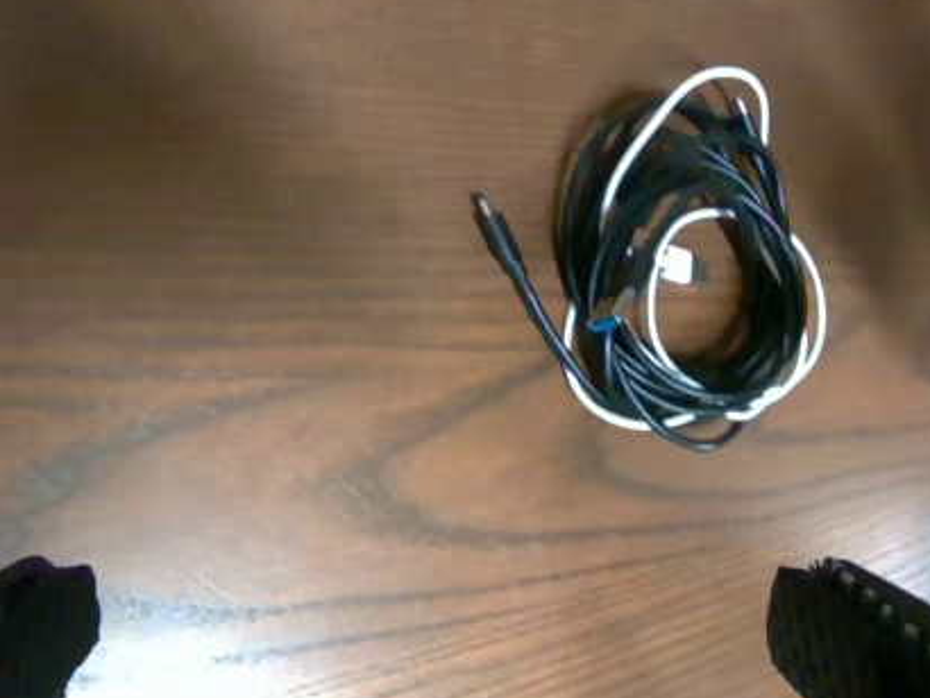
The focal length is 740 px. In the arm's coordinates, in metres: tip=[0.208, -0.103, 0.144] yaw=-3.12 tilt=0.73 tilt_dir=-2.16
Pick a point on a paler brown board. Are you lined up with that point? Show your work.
Paler brown board: at (123, 338)
Where the gripper would land if lowered vertically: (207, 499)
Error right in the image ≈ -0.028 m
Error up in the image ≈ 0.050 m
Image right, in the arm's axes = (cos(yaw), sin(yaw)) = (cos(-3.12), sin(-3.12)) = (-1.000, -0.022)
Image up, in the arm's axes = (-sin(yaw), cos(yaw)) = (0.022, -1.000)
Move = error right × image right + error up × image up = -0.028 × (-1.000, -0.022) + 0.050 × (0.022, -1.000) = (0.029, -0.049) m
New position = tip + move = (0.208, -0.103) + (0.029, -0.049) = (0.237, -0.152) m
Distance to move = √(0.029² + (-0.049)²) = 0.057 m
Lined up (within 0.02 m)? 0.057 ≥ 0.02, so no
